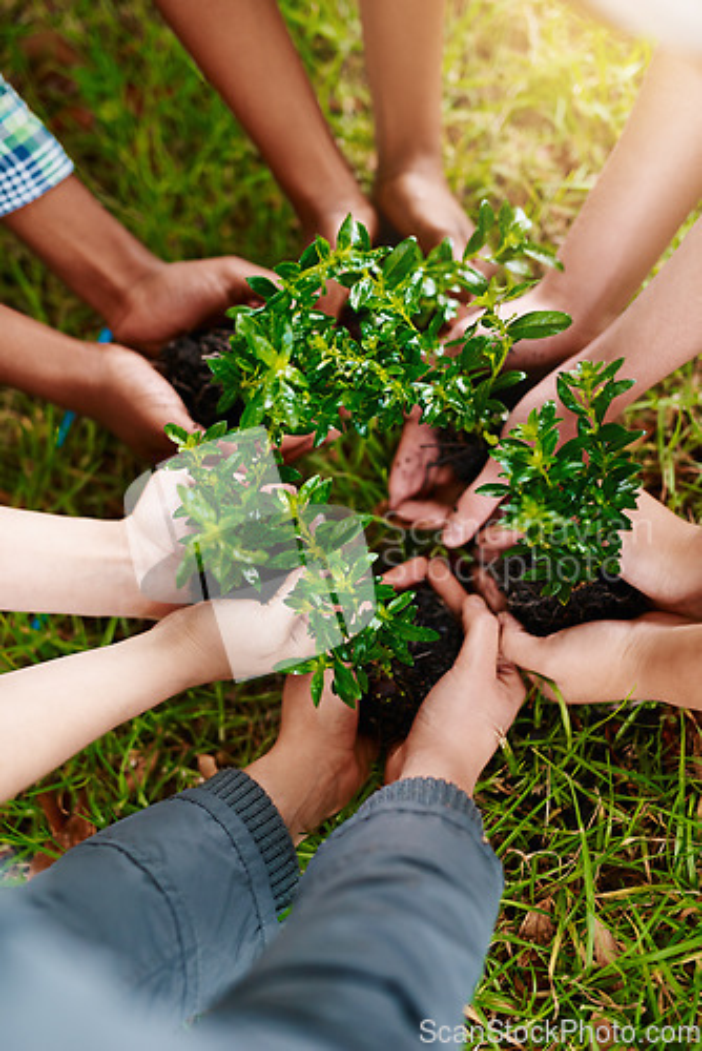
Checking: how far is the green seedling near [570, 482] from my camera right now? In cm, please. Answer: 62.2 cm.
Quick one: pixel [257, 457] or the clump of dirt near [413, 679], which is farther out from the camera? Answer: The clump of dirt near [413, 679].
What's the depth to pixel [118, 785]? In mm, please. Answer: 802 mm.
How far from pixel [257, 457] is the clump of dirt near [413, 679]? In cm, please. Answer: 21.1 cm.
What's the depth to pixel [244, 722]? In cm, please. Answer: 81.0 cm.
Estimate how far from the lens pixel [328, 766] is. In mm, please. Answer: 742 mm.
